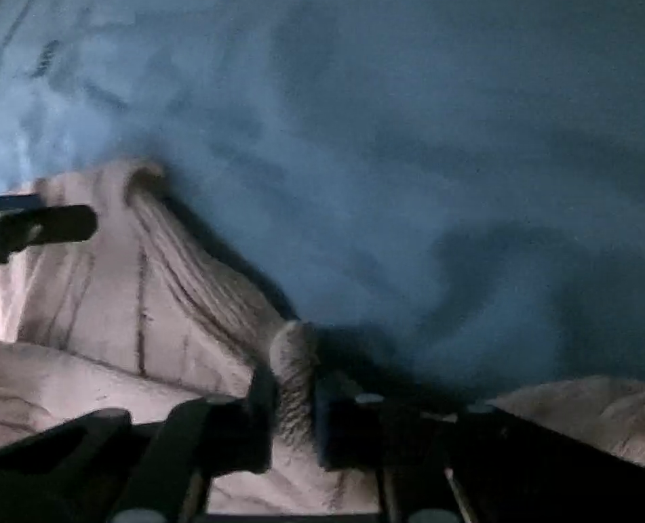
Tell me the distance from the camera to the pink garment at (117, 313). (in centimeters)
23.5 centimeters
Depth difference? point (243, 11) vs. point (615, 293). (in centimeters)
12.1 centimeters
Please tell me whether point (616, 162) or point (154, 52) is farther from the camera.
point (154, 52)
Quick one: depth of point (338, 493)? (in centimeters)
14.4 centimeters
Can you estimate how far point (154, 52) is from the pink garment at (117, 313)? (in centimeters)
17.4 centimeters
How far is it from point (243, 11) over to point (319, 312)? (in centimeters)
18.4 centimeters
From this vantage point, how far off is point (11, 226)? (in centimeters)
18.3 centimeters
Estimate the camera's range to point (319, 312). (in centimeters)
19.2 centimeters
